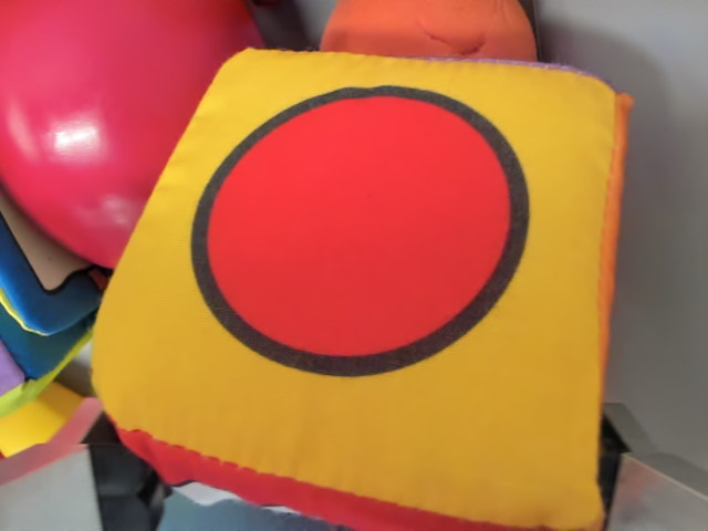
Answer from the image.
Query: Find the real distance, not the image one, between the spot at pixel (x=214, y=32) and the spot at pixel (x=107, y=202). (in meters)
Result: Best guess: 0.045 m.
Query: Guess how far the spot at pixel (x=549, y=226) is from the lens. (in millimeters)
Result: That's 82 mm.
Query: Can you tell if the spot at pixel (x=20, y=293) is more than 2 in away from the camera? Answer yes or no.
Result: yes
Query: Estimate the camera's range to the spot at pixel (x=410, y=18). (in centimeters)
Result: It's 13.0 cm away.
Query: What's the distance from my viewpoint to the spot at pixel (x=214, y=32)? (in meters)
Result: 0.126 m, roughly.
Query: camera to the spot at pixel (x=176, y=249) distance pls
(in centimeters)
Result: The camera is 9.1 cm from the spot at pixel (x=176, y=249).
